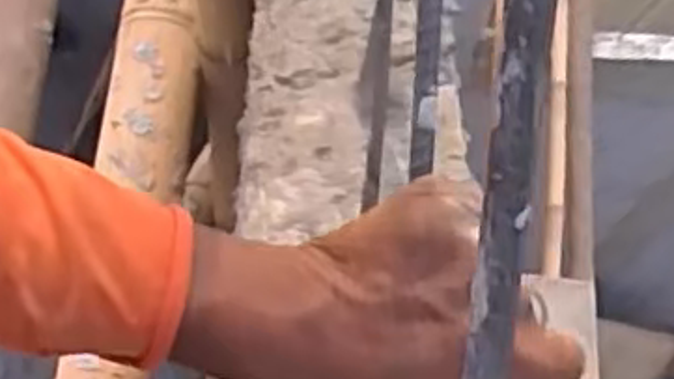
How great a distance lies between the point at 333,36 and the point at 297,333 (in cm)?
43.9

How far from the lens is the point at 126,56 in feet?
3.37

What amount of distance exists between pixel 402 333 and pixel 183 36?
70.2 centimetres

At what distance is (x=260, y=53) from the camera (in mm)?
773

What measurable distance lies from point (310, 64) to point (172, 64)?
0.30 m

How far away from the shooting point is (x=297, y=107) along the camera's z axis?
726mm

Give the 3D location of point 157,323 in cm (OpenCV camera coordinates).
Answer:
(-6.2, 4.6, 38.9)

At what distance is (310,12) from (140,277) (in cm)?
47.0

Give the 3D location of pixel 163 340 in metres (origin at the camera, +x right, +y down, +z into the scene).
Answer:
(-0.060, 0.053, 0.394)

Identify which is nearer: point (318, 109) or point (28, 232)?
point (28, 232)

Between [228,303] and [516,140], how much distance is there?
23.5 centimetres

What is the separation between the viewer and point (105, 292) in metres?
0.38

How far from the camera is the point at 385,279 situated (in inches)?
15.87

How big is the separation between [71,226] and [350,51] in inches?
17.33

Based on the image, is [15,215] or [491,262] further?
[15,215]

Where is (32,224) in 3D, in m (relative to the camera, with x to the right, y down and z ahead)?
(-0.103, 0.012, 0.380)

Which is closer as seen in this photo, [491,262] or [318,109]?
[491,262]

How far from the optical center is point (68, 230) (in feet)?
1.25

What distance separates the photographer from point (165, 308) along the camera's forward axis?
0.39 meters

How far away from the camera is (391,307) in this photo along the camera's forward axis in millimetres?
399

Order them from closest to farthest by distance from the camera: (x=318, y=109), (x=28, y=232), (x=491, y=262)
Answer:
(x=491, y=262) → (x=28, y=232) → (x=318, y=109)

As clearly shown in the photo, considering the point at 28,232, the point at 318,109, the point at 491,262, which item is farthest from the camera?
the point at 318,109

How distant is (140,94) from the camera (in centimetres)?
103.0
